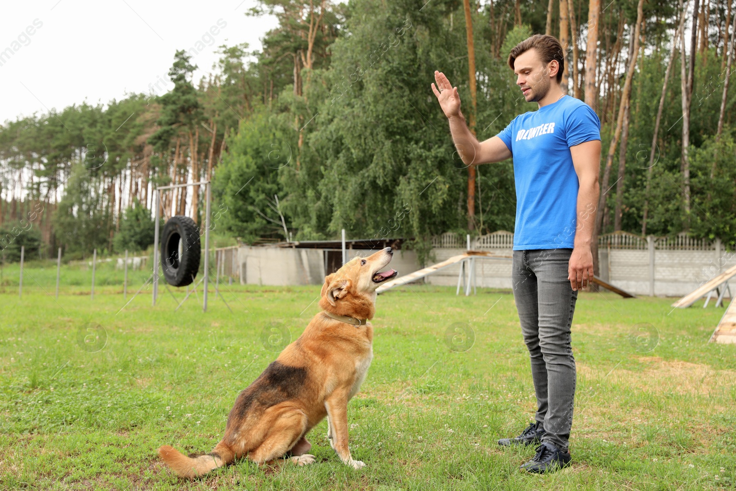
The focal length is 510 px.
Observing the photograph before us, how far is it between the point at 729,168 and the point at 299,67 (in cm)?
2369

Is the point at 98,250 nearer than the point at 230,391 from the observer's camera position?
No

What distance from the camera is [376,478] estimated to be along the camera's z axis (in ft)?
9.51

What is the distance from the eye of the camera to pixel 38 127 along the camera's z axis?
48.5 meters

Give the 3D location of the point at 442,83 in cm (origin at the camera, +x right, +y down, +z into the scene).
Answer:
(48, -104, 329)

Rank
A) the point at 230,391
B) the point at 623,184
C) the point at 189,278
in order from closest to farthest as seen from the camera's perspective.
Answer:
the point at 230,391
the point at 189,278
the point at 623,184

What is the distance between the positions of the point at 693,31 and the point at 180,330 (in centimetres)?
2127

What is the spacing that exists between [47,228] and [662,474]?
228 feet

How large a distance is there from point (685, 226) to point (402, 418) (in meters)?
19.9

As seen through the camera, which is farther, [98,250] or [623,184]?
[98,250]

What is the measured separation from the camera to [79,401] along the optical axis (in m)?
4.53

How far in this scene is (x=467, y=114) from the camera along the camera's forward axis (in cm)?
2169

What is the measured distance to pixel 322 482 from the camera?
9.25ft

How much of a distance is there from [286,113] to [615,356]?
24217mm

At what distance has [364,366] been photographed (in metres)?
3.23

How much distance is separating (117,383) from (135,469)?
7.94ft

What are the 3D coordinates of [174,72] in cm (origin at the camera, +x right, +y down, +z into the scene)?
(-1245, -1113, 3288)

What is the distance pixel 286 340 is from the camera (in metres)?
7.91

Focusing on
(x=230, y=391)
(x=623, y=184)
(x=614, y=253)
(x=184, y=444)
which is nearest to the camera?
(x=184, y=444)

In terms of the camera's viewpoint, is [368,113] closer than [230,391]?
No

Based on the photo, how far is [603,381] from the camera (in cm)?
539

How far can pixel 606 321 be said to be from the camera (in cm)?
1091

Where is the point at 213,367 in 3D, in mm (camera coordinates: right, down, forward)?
(-1813, 1432, 6016)
